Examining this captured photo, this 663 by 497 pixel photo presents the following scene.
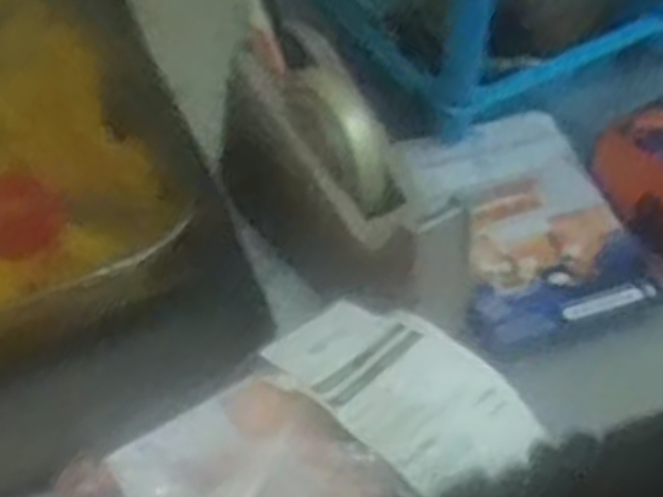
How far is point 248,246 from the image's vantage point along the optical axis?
71.2 cm

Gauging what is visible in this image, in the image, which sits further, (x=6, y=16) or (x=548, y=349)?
(x=6, y=16)

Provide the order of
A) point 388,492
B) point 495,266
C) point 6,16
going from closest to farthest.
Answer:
point 388,492 → point 495,266 → point 6,16

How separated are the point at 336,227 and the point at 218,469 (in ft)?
0.668

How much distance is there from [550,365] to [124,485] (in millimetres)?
303

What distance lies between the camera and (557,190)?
29.89 inches

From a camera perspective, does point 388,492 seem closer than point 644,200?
Yes

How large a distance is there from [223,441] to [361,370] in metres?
0.073

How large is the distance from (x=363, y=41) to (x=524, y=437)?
1.111 feet

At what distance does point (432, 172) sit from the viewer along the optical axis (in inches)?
31.79

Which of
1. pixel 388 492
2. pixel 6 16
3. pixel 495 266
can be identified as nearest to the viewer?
pixel 388 492

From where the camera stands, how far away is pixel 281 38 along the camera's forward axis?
2.289 ft

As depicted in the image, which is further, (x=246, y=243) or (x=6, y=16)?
(x=6, y=16)

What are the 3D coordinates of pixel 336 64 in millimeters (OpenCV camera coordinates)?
(3, -105, 690)

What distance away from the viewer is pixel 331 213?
697 millimetres

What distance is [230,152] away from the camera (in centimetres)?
75.4

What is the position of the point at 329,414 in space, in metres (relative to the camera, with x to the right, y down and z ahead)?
(-0.001, 0.075, 0.540)

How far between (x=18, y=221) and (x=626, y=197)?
0.368 m

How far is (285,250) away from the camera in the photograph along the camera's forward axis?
778 millimetres

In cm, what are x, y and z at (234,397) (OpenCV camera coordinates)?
(-4.6, 7.0, 56.0)

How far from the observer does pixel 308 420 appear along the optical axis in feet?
1.774

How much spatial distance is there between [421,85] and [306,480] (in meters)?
0.332

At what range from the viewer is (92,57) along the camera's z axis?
0.804 meters
